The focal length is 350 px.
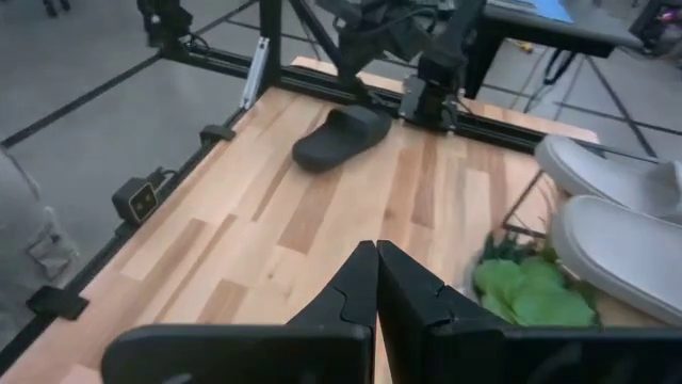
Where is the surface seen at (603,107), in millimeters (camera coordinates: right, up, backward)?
(2126, 711, -2796)

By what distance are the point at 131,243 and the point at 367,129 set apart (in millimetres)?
411

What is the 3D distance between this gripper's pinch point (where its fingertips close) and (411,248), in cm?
42.3

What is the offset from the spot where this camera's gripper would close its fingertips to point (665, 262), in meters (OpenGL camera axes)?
(0.263, -0.039, -0.182)

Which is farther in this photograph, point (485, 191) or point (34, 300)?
point (485, 191)

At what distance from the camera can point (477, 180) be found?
653mm

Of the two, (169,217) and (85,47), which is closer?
(169,217)

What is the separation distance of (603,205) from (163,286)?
48.2cm

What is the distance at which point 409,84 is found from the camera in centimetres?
85.1

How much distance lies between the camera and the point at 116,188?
5.151 ft

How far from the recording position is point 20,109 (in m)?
1.870

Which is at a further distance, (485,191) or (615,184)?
(485,191)

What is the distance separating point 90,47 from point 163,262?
2771 millimetres

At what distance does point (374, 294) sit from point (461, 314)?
0.017 metres

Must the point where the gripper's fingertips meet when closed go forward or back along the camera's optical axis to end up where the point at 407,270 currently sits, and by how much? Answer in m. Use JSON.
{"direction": "back", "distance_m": 0.026}

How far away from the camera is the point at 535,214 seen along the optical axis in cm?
60.7

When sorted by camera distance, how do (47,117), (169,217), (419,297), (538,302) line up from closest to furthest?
(419,297) → (538,302) → (169,217) → (47,117)

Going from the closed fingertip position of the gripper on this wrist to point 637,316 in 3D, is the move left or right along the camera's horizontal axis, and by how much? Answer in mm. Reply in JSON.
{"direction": "right", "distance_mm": 243}

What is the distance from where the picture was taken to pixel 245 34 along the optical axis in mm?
2901

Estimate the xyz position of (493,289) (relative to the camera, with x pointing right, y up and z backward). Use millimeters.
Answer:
(134, -84, -305)

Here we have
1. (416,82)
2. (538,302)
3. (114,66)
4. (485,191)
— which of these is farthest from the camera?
(114,66)

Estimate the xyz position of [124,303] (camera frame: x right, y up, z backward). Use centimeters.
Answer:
(-25.5, -12.7, -40.0)

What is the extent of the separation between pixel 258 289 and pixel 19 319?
26.0 cm

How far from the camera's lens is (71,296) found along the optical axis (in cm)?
39.1

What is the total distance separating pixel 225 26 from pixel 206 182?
9.609 ft

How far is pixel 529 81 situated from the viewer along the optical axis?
289.3cm

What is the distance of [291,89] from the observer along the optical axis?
78.6 cm
